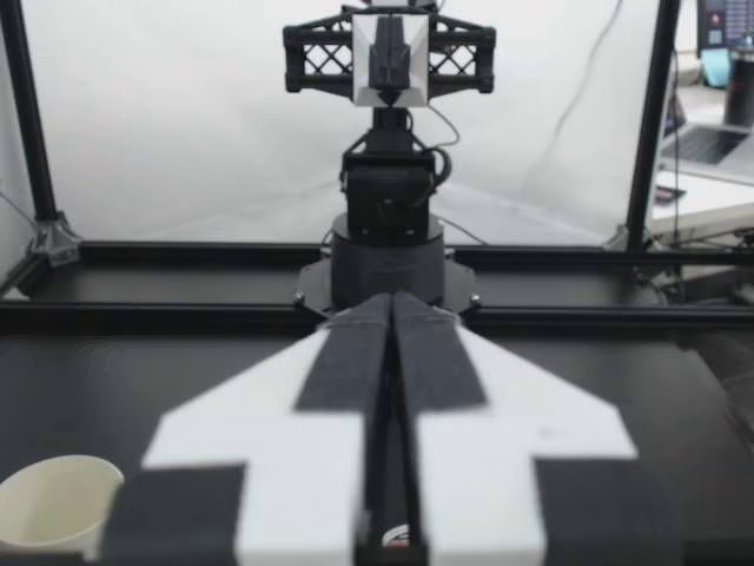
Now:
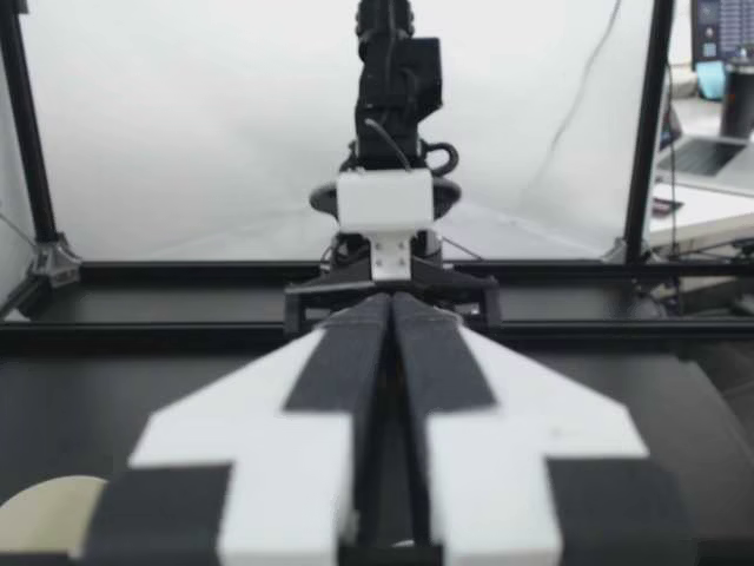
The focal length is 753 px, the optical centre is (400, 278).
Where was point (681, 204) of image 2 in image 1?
[684, 192]
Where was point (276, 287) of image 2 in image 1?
[277, 269]
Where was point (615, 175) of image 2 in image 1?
[618, 162]
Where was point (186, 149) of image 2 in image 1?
[188, 129]
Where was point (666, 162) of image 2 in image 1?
[670, 149]
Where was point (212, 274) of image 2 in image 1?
[213, 255]
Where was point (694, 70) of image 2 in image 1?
[699, 57]
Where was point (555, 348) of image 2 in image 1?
[555, 335]
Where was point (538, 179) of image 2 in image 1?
[541, 165]
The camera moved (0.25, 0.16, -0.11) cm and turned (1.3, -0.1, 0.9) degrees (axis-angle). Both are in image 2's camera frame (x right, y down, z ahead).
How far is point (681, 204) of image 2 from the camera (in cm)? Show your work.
Same point in image 1: (684, 192)
Lens distortion: small
Corrected for the turn = (684, 192) rotated by (-1.3, 0.1, -0.9) degrees = (684, 205)
Disparity in x = 684 − 681 = 3 px, too small to triangulate
Depth ≈ 109.9 cm
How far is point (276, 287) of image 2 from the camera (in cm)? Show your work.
Same point in image 1: (277, 269)
Lens distortion: small
Corrected for the turn = (277, 269) rotated by (-1.3, 0.1, -0.9) degrees = (278, 288)
Disparity in x = 278 − 276 = 2 px, too small to triangulate
Depth ≈ 90.5 cm
